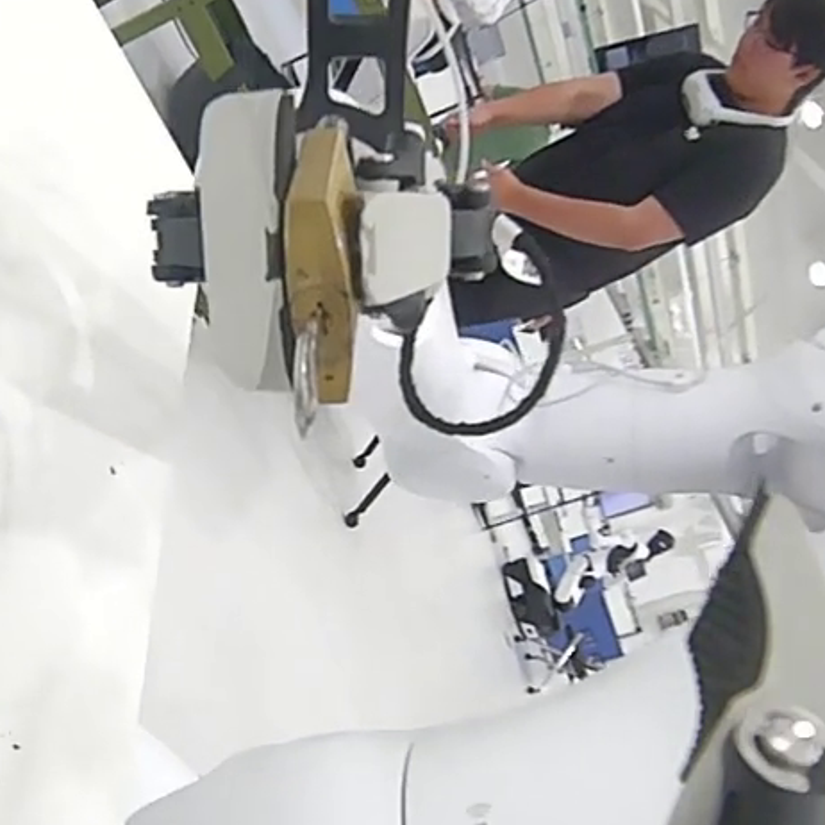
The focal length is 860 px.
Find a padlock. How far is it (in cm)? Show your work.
Pixel: (322, 229)
Endpoints: (319, 127), (323, 404)
Apparent span = √((323 - 319)² + (404 - 127)²) = 277 px
Physical span ≈ 5.4 cm
Depth = focal length · physical span / apparent span = 860 · 5.4 / 277 = 16.8 cm
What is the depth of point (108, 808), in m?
0.350
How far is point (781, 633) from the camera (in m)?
0.098
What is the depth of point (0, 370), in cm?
37.9
